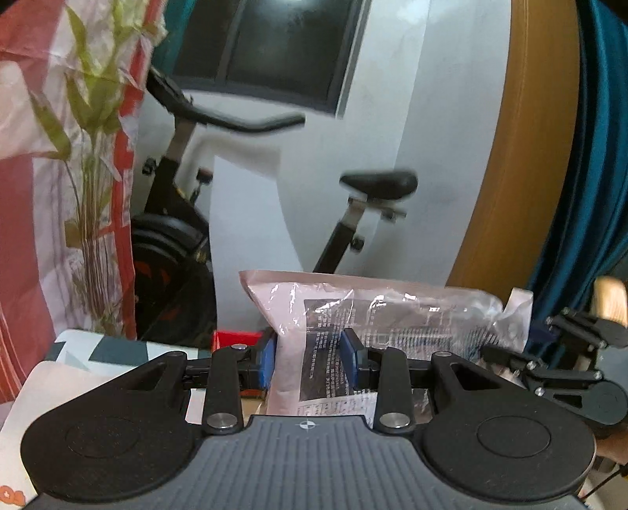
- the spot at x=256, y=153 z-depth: 1.037 meters.
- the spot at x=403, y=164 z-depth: 1.092 meters.
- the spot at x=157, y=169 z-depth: 0.740 meters.
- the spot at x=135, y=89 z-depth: 0.494 meters.
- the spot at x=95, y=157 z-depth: 0.428 meters.
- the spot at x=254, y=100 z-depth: 0.973 meters.
